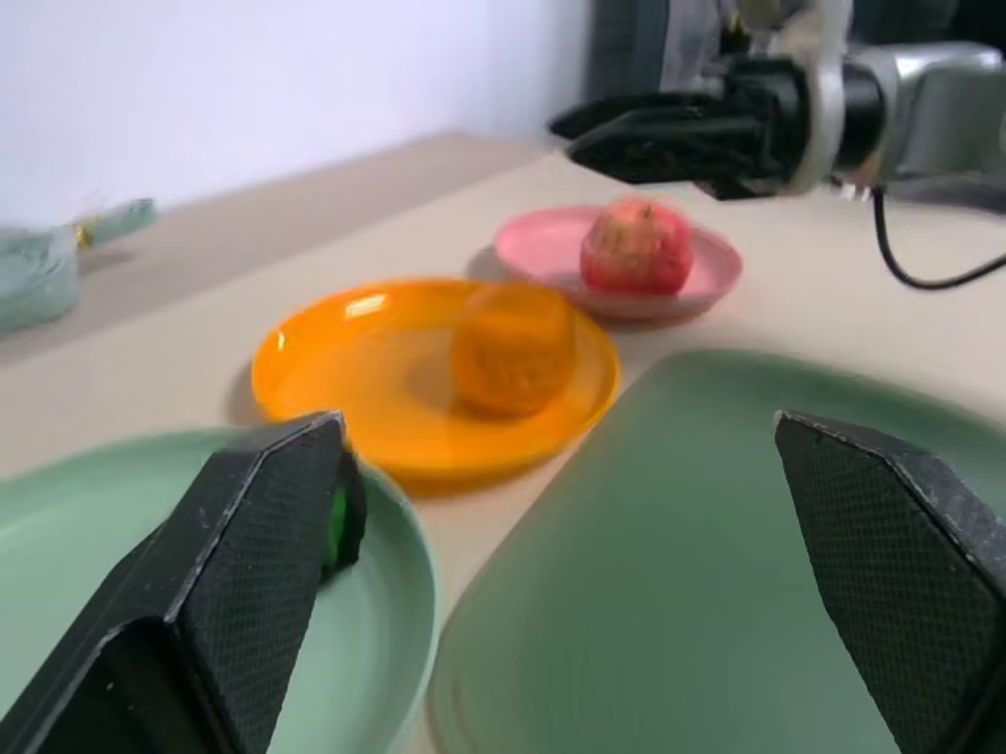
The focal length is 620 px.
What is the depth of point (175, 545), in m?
0.06
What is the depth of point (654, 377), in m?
0.36
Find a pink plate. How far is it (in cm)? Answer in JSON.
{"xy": [535, 245], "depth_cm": 52.0}
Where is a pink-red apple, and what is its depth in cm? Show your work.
Pixel: (635, 248)
Opposite edges: (580, 244), (692, 252)
Span in pixels = √((692 − 580)² + (252 − 244)²) = 112 px
Actual span ≈ 7.5 cm
Distance = focal length × actual span ÷ span in pixels = 620 × 7.5 ÷ 112 = 41.5 cm
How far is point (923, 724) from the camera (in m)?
0.07
